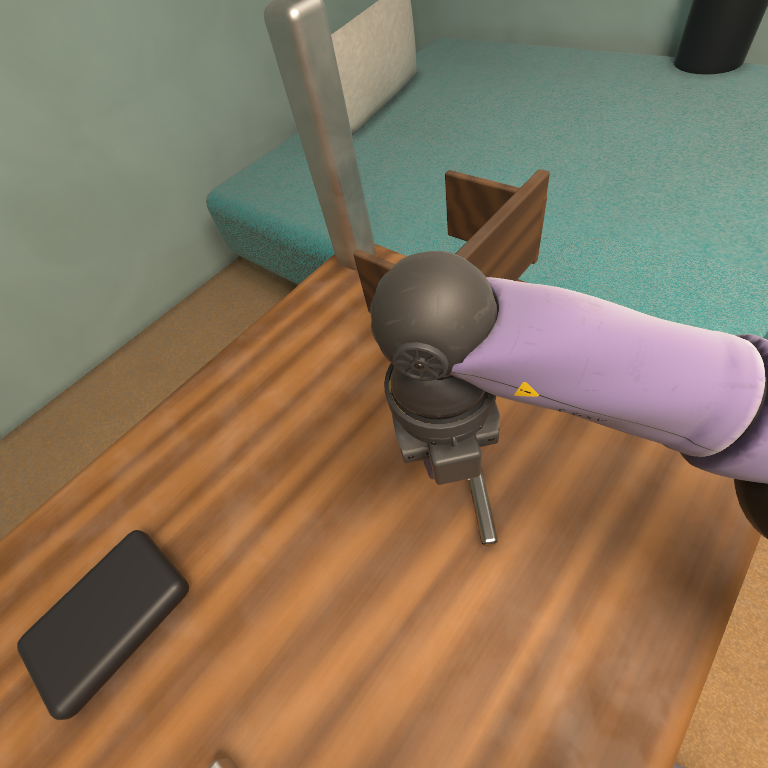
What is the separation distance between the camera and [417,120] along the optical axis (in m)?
1.681

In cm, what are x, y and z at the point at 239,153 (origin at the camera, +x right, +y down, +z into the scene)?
(-62.8, -100.2, 190.9)

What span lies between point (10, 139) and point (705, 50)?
2.268 m

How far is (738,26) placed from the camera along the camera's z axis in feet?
4.661

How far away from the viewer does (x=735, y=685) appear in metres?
0.935

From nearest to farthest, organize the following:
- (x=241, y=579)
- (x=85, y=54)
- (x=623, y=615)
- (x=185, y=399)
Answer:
(x=623, y=615) < (x=241, y=579) < (x=185, y=399) < (x=85, y=54)

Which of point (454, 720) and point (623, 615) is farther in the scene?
point (623, 615)

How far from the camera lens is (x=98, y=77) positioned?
1.428 m

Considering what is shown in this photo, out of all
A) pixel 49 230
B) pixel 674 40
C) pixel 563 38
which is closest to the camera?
pixel 49 230

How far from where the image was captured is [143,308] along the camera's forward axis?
6.195 feet

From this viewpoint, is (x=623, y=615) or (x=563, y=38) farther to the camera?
(x=563, y=38)

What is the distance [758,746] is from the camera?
876mm

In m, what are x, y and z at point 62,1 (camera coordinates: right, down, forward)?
(-0.943, -1.122, 1.288)

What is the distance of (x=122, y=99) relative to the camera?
150.4cm

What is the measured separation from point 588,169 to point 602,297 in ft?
1.798

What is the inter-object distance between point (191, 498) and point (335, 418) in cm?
17.2

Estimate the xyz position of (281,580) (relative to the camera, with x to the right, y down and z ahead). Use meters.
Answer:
(-0.093, 0.179, 0.399)

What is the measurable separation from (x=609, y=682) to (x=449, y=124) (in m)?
1.757

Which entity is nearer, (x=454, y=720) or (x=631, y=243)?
(x=454, y=720)

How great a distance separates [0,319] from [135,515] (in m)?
1.540

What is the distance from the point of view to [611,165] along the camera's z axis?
1.314 metres

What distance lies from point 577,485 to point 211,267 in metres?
2.021

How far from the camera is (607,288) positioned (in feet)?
3.388
